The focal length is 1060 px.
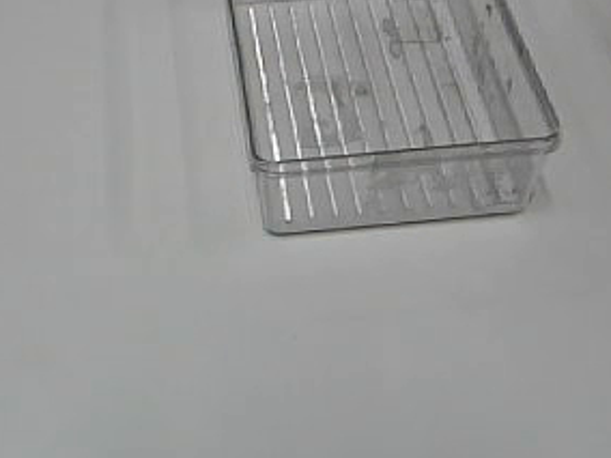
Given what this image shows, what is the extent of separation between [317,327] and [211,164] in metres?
0.110

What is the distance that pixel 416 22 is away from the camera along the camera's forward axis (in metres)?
0.589

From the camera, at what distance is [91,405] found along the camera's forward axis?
41.5cm

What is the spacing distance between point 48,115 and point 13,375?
6.27 inches

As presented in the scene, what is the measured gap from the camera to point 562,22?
59.0 centimetres

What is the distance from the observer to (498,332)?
1.461 feet

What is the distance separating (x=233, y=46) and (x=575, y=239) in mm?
185

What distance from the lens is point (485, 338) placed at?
443 mm

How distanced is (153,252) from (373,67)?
0.546ft

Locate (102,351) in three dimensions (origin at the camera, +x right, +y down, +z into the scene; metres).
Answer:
(-0.084, 0.051, 0.433)

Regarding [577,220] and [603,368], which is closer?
[603,368]

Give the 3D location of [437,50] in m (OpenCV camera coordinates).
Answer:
(0.070, -0.094, 0.572)

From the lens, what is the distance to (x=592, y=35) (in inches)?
22.97

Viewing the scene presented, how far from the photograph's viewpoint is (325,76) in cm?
55.7

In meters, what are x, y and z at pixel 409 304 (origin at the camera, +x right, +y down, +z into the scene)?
(0.044, 0.032, 0.454)

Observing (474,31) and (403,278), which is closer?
(403,278)

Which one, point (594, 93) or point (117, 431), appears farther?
point (594, 93)

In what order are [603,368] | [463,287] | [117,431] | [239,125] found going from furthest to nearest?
1. [239,125]
2. [463,287]
3. [603,368]
4. [117,431]

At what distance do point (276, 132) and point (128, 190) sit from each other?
0.081m

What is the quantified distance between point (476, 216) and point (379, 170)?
5.9 centimetres

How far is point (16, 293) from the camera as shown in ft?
1.485

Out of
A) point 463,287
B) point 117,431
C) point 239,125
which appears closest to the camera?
point 117,431

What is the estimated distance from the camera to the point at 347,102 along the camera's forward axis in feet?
1.781
